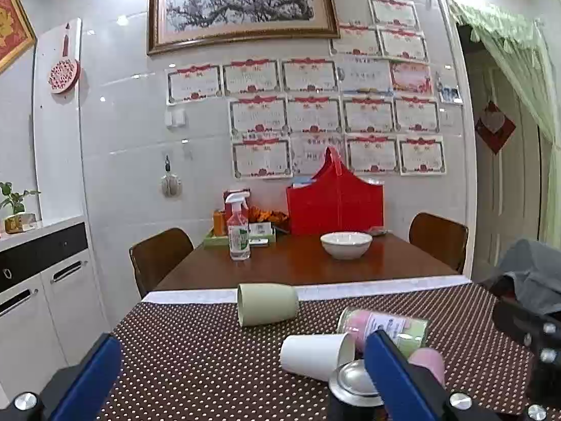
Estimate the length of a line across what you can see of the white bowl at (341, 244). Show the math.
Real span ≈ 14.6 cm
Edge pixels: (322, 245), (369, 245)
Span in pixels = 369 − 322 = 47 px
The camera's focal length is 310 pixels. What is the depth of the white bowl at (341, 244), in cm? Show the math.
Depth = focal length × real span / span in pixels = 310 × 14.6 / 47 = 96.3 cm
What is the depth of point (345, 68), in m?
1.29
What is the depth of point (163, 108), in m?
1.42
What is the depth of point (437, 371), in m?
0.30
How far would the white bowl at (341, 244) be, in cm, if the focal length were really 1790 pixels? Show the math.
Depth = focal length × real span / span in pixels = 1790 × 14.6 / 47 = 556.0 cm
